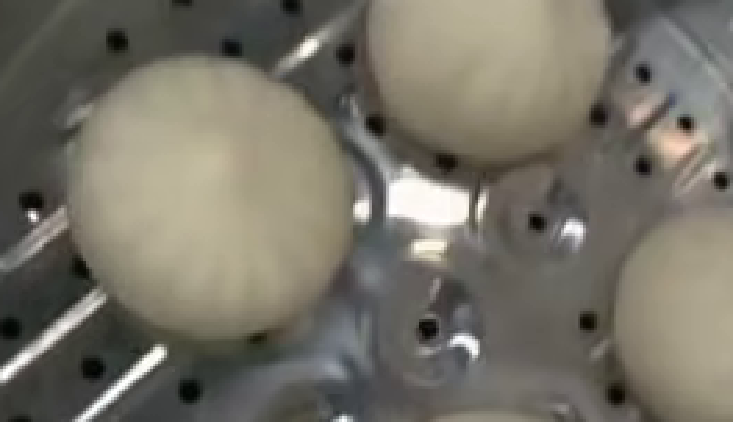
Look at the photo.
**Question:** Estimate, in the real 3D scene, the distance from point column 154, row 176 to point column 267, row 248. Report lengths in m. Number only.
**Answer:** 0.032

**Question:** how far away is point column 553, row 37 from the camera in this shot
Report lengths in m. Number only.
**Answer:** 0.253

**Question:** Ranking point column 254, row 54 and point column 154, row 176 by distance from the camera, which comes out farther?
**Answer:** point column 254, row 54

